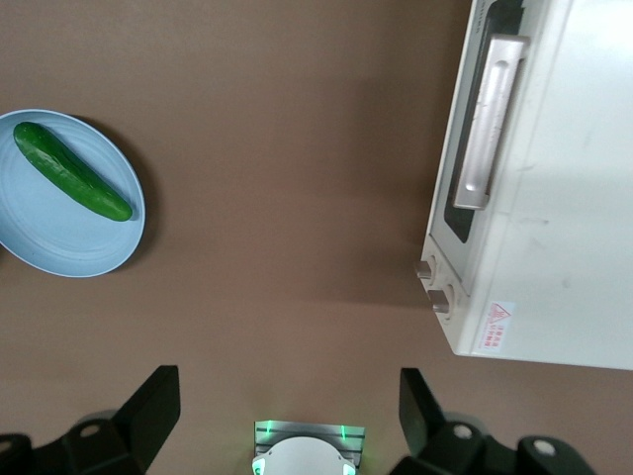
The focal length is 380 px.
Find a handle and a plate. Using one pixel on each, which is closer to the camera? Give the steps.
Handle: at (490, 124), depth ≈ 29.6 cm
Plate: at (60, 233), depth ≈ 53.0 cm
Depths: 29.6 < 53.0
Closer: handle
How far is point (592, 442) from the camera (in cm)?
68.5
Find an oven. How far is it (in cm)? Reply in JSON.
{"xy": [564, 198], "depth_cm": 30.1}
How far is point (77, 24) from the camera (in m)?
0.438
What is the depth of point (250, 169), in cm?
50.2
